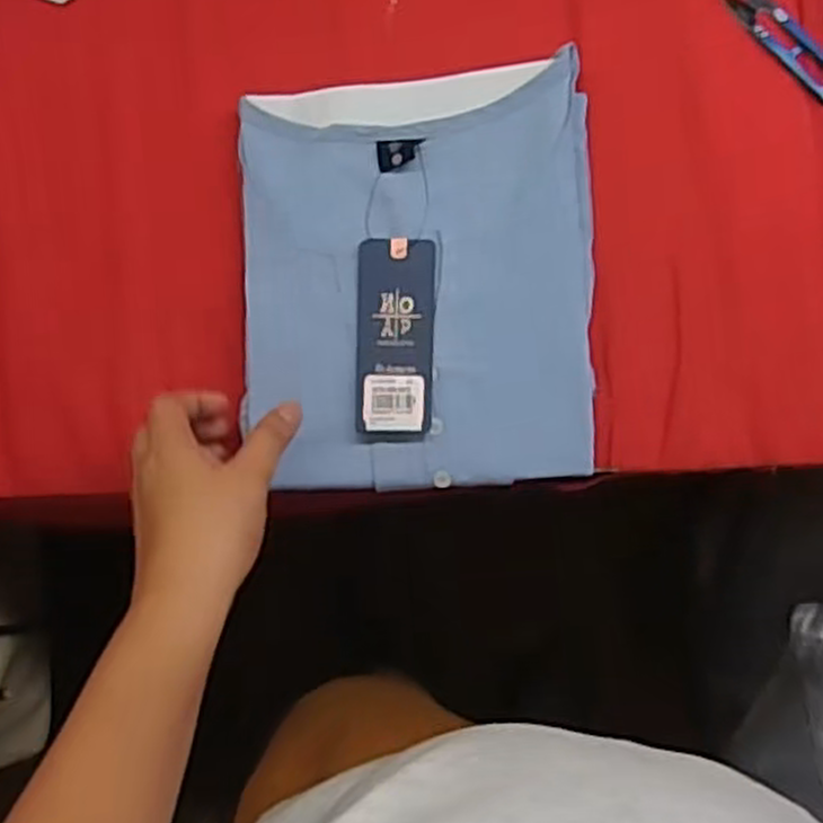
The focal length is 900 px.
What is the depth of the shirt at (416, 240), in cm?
55.8
